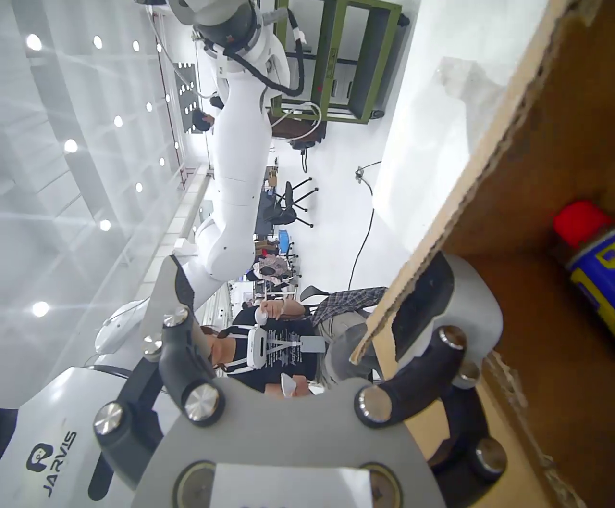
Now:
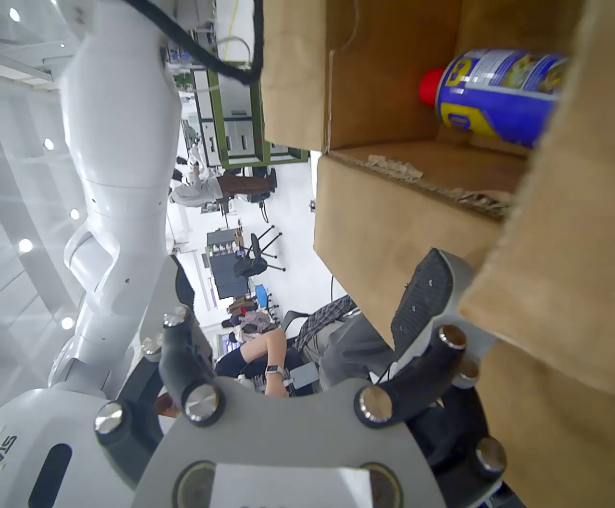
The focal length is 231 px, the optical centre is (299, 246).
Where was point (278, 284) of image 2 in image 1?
[303, 236]
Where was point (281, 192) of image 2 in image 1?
[327, 145]
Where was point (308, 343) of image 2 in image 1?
[323, 322]
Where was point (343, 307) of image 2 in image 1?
[367, 298]
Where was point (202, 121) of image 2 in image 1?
hidden
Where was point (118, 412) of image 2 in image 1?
on the gripper
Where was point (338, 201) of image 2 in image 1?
hidden
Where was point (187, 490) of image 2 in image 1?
on the gripper
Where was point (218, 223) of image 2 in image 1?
hidden
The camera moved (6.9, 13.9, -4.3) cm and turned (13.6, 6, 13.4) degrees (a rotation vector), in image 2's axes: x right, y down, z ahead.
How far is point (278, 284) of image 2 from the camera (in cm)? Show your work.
Match in image 1: (303, 236)
Lens distortion: small
Without the rotation = (303, 236) rotated by (-13.6, -6, -13.4) degrees = (283, 293)
Disparity in y = 293 - 284 = 9 px, too small to triangulate
Depth ≈ 378.3 cm
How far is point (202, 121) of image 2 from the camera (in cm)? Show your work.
Match in image 1: hidden, so can't triangulate
Depth ≈ 175.4 cm
